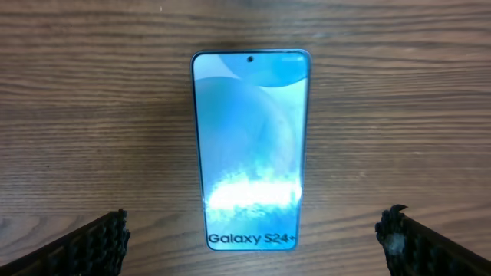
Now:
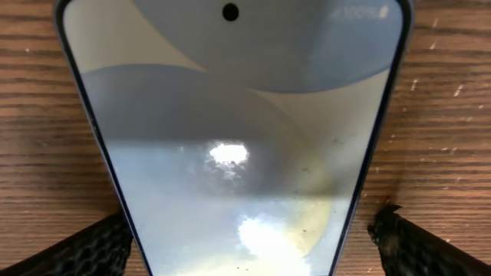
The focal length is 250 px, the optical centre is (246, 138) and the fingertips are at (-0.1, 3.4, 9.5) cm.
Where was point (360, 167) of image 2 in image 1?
[304, 122]
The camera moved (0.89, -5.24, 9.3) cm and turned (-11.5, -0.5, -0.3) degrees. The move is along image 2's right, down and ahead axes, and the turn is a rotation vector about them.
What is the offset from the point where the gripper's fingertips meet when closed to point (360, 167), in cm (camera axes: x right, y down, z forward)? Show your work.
In image 1: (304, 122)
Lens distortion: small
Without the rotation = (304, 122) rotated by (11.5, 0.5, 0.3) degrees = (309, 70)
Parallax in y = 70 - 167 = -97 px
Pixels from centre = 70 - 138 = -68 px
Depth = (focal length * move down - pixels from centre * move ahead) / parallax = (250 * (-5.24) - (-68) * 9.3) / (-97) = (-1310 - (-632.4)) / (-97) = -677.6 / (-97) = 7.0 cm
Right of the camera = (x - centre x) * depth / focal length = (360 - 246) * 7.0 / 250 = 3.2 cm
Down from the camera = (y - centre y) * depth / focal length = (167 - 138) * 7.0 / 250 = 0.8 cm
Offset = (right, down, depth) - fingertips = (3.2, 0.8, 7.0) - (-0.1, 3.4, 9.5) = (3.3, -2.6, -2.5) cm
Would closing now pinch that exact spot? no
